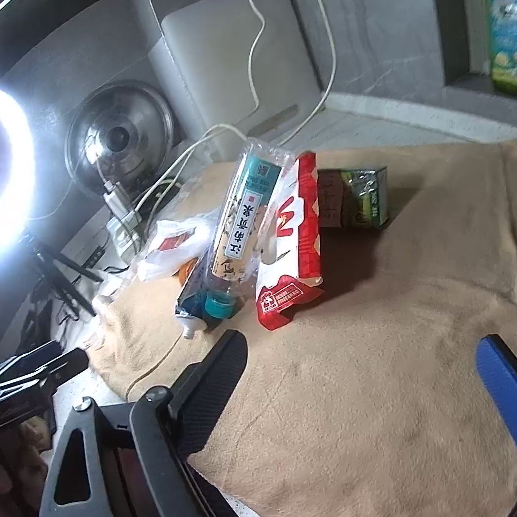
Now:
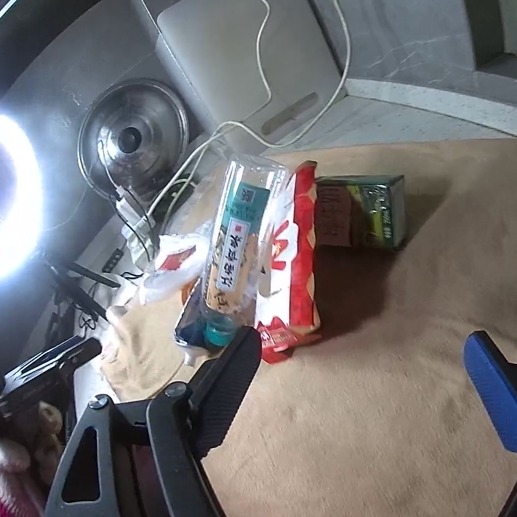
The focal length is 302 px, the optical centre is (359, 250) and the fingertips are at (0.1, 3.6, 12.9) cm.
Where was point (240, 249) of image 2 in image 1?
[251, 218]
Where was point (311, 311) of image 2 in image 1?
[318, 266]
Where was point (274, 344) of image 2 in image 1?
[277, 306]
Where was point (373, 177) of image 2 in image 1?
[361, 168]
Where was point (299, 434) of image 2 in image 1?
[305, 387]
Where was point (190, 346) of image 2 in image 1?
[190, 317]
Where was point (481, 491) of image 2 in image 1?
[482, 417]
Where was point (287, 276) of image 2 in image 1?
[294, 239]
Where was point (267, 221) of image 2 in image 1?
[274, 197]
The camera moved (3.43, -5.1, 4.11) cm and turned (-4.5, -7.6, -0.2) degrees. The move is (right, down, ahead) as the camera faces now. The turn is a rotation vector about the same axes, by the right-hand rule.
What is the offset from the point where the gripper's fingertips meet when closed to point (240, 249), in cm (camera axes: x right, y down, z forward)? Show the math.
Match in image 1: (251, 218)
Lens distortion: small
Corrected for the turn = (251, 218) rotated by (4.5, 7.6, 0.2) degrees = (294, 195)
Shift in x = 294 − 240 = 54 px
Pixels from centre = 294 − 359 = -65 px
Depth = (focal length × move right − pixels from centre × move ahead) / shift = (302 × 3.43 − (-65) × 4.11) / 54 = (1035.86 − (-267.15)) / 54 = 1303.01 / 54 = 24.1 cm
Right of the camera ≈ -10.1 cm
Down from the camera ≈ 0.0 cm
From the fingertips = (right, down, depth) − fingertips = (-10.1, 0.0, 24.1) − (0.1, 3.6, 12.9) = (-10.2, -3.6, 11.2) cm
Is that point where the fingertips would close? no
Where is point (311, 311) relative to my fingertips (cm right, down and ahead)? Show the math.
Match in image 1: (318, 266)
Lens distortion: small
Corrected for the turn = (318, 266) rotated by (4.5, 7.6, 0.2) degrees = (358, 242)
Shift in y = 242 − 311 = -69 px
Pixels from centre = 242 − 250 = -8 px
Depth = (focal length × move down − pixels from centre × move ahead) / shift = (302 × (-5.1) − (-8) × 4.11) / (-69) = (-1540.2 − (-32.88)) / (-69) = -1507.32 / (-69) = 21.8 cm
Right of the camera = (x − centre x) × depth / focal length = (311 − 359) × 21.8 / 302 = -3.5 cm
Down from the camera = (y − centre y) × depth / focal length = (311 − 250) × 21.8 / 302 = 4.4 cm
From the fingertips = (right, down, depth) − fingertips = (-3.5, 4.4, 21.8) − (0.1, 3.6, 12.9) = (-3.6, 0.8, 8.9) cm
Is that point where the fingertips would close? no
